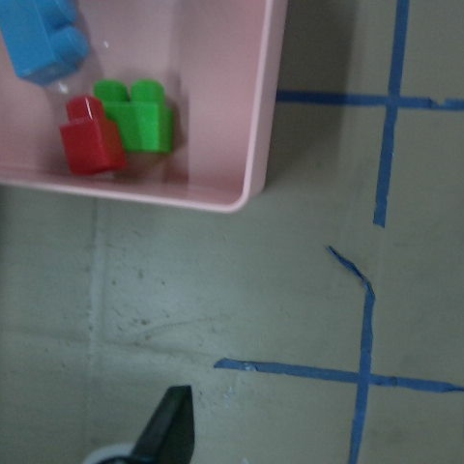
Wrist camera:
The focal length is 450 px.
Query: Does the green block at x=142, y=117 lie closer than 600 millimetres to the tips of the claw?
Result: Yep
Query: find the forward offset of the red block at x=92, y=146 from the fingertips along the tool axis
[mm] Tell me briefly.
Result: That'd be 186 millimetres.
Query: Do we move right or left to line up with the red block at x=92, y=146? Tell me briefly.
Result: For the red block at x=92, y=146, it's left.
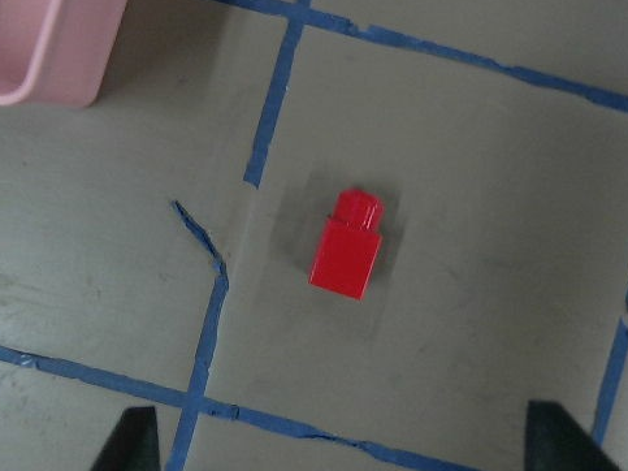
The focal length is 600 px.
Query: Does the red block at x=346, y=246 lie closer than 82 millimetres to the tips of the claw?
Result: Nope
